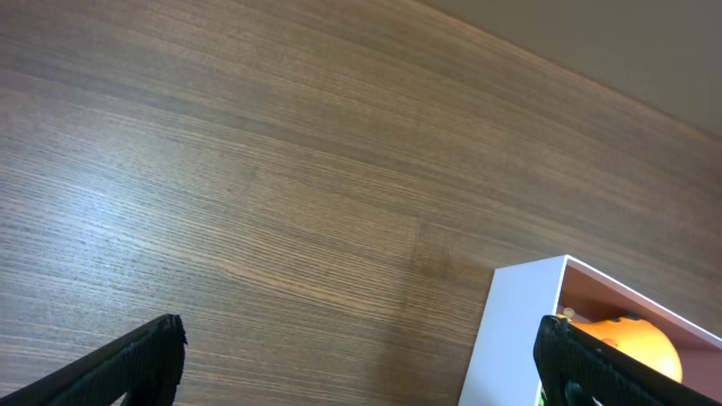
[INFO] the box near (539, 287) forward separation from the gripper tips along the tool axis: 6.5 inches.
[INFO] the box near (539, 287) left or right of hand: Right.
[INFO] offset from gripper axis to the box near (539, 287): 5.6 inches right, then 4.6 inches down.
